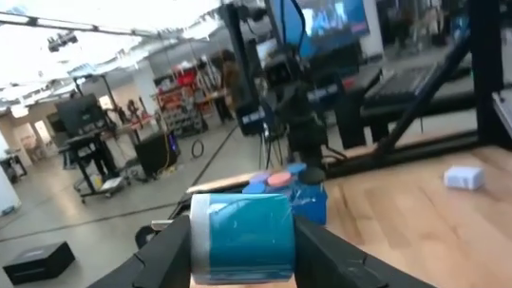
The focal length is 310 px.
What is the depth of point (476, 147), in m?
0.637
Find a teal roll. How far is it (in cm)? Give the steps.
Position in the image: (241, 237)
Edge pixels: (241, 194), (241, 283)
Size in pixels = 283 - 194 = 89 px
Real size: about 2.9 cm
Distance from the camera = focal length * real size / size in pixels = 310 * 2.9 / 89 = 10.1 cm
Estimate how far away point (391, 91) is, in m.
0.927
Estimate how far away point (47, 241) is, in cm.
352.7
